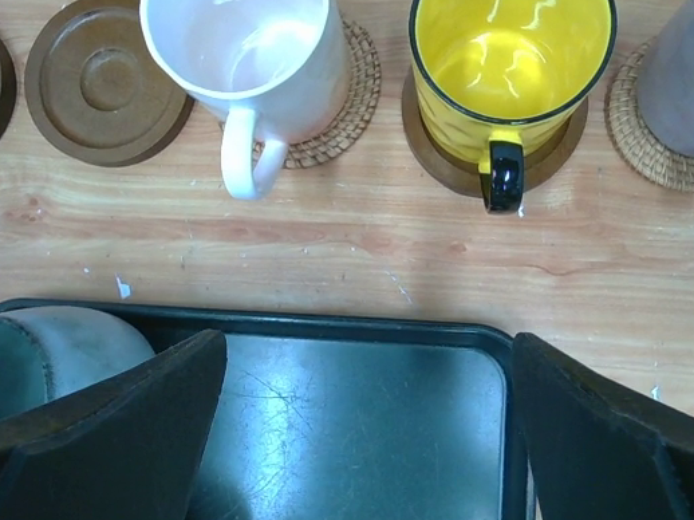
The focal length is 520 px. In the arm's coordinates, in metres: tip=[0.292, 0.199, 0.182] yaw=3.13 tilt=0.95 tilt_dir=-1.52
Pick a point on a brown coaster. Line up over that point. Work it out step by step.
Brown coaster: pixel (105, 105)
Where the gripper would land: (397, 335)
Offset right in the picture ≈ -0.189 m
Offset up in the picture ≈ 0.145 m
Picture right, in the arm's axes = (cos(yaw), sin(yaw)) = (cos(3.13), sin(3.13)) = (-1.000, 0.012)
Picture up, in the arm's axes = (-sin(yaw), cos(yaw)) = (-0.012, -1.000)
Move = offset right · picture right + offset up · picture up = -0.189 · (-1.000, 0.012) + 0.145 · (-0.012, -1.000) = (0.187, -0.147) m
New position = tip + move = (0.292, 0.199) + (0.187, -0.147) = (0.479, 0.052) m
Length of the move = √(0.187² + (-0.147)²) = 0.238 m
Lined up to begin with (within 0.02 m)? 0.238 ≥ 0.02, so no
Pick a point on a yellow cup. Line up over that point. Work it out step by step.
Yellow cup: pixel (513, 38)
Where the gripper would land: (397, 335)
Offset right in the picture ≈ 0.065 m
Offset up in the picture ≈ 0.167 m
Picture right, in the arm's axes = (cos(yaw), sin(yaw)) = (cos(3.13), sin(3.13)) = (-1.000, 0.012)
Picture up, in the arm's axes = (-sin(yaw), cos(yaw)) = (-0.012, -1.000)
Move = offset right · picture right + offset up · picture up = 0.065 · (-1.000, 0.012) + 0.167 · (-0.012, -1.000) = (-0.067, -0.166) m
New position = tip + move = (0.292, 0.199) + (-0.067, -0.166) = (0.225, 0.033) m
Length of the move = √((-0.067)² + (-0.166)²) = 0.179 m
Lined up to begin with (within 0.02 m)? 0.179 ≥ 0.02, so no
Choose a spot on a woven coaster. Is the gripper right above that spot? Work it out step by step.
Woven coaster: pixel (670, 169)
Where the gripper would land: (397, 335)
Offset right in the picture ≈ 0.158 m
Offset up in the picture ≈ 0.097 m
Picture right, in the arm's axes = (cos(yaw), sin(yaw)) = (cos(3.13), sin(3.13)) = (-1.000, 0.012)
Picture up, in the arm's axes = (-sin(yaw), cos(yaw)) = (-0.012, -1.000)
Move = offset right · picture right + offset up · picture up = 0.158 · (-1.000, 0.012) + 0.097 · (-0.012, -1.000) = (-0.159, -0.095) m
New position = tip + move = (0.292, 0.199) + (-0.159, -0.095) = (0.133, 0.104) m
Length of the move = √((-0.159)² + (-0.095)²) = 0.185 m
Lined up (within 0.02 m)? 0.185 ≥ 0.02, so no
